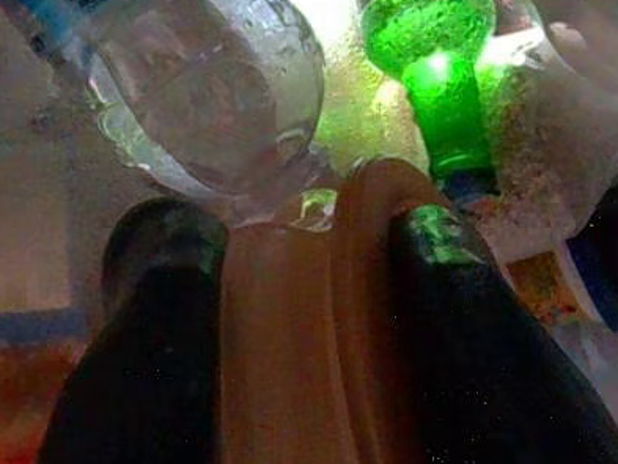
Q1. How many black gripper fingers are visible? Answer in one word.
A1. Two

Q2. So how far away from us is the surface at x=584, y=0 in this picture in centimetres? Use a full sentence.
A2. In camera coordinates, the surface at x=584, y=0 has a depth of 28.8 cm.

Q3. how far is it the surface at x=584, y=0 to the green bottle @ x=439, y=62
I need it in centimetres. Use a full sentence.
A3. The vector from the surface at x=584, y=0 to the green bottle @ x=439, y=62 has a length of 7.1 cm.

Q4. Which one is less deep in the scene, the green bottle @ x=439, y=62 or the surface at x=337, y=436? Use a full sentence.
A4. Checking the green bottle @ x=439, y=62 against the surface at x=337, y=436, the one with less depth is the surface at x=337, y=436.

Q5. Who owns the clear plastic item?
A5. Can't tell from the photo.

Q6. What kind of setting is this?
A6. A dim, cluttered pile of containers.

